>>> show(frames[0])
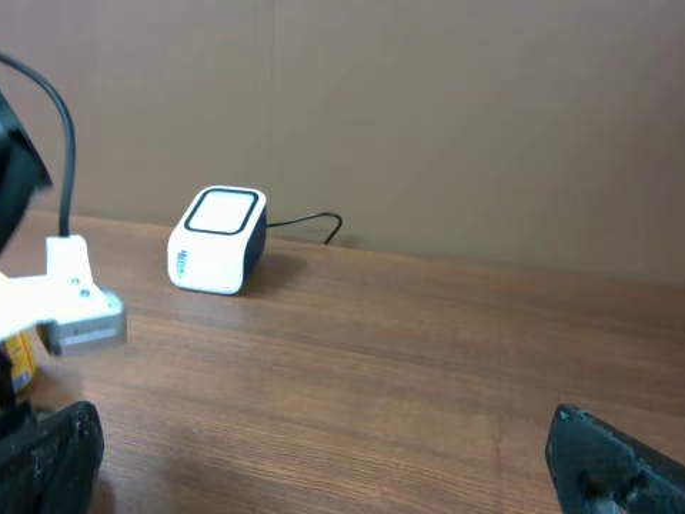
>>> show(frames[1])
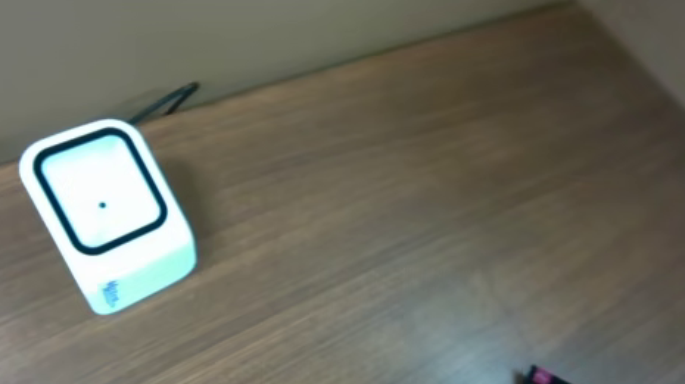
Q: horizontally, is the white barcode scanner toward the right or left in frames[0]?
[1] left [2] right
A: [1]
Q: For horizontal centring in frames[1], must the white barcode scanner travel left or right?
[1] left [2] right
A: [2]
